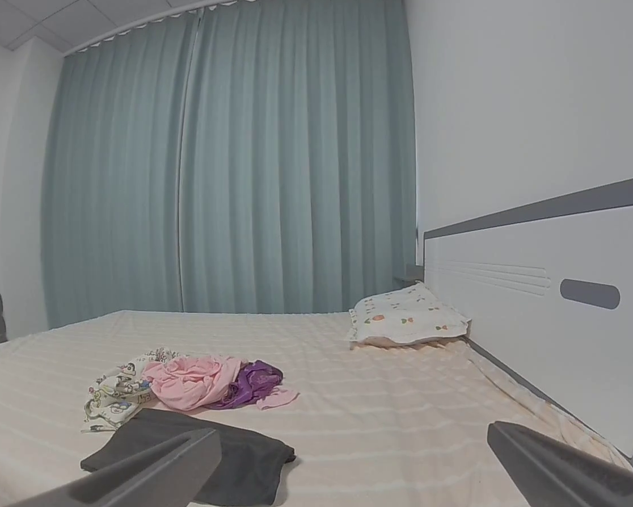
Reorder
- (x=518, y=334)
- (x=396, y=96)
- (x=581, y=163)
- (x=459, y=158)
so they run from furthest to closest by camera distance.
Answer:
(x=396, y=96)
(x=459, y=158)
(x=518, y=334)
(x=581, y=163)

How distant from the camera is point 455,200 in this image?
115.4cm

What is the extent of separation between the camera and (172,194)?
2.112 metres

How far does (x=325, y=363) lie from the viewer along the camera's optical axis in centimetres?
86.3

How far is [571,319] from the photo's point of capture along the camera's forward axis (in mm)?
427

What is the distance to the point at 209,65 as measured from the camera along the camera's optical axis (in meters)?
2.074

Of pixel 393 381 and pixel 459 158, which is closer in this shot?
pixel 393 381

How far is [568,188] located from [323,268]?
1632mm

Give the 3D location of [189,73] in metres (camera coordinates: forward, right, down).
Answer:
(2.091, -1.020, -1.434)

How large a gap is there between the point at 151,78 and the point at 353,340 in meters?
2.596

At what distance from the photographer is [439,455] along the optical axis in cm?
39.4

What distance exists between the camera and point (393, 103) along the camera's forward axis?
193.8cm

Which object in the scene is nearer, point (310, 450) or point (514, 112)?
point (310, 450)

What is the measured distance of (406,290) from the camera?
4.835ft

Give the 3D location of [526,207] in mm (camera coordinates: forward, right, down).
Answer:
(620, 512, -125)

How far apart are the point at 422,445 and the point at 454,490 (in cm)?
12.0

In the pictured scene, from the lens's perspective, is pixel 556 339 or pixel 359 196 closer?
pixel 556 339

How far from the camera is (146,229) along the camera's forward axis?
2135mm

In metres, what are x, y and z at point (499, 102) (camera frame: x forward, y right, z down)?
(0.741, 0.538, -0.470)

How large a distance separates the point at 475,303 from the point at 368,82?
5.802 feet

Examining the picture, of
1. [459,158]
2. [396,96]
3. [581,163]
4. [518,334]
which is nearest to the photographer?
[581,163]

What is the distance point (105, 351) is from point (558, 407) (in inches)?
55.36

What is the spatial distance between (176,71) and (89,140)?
0.973m
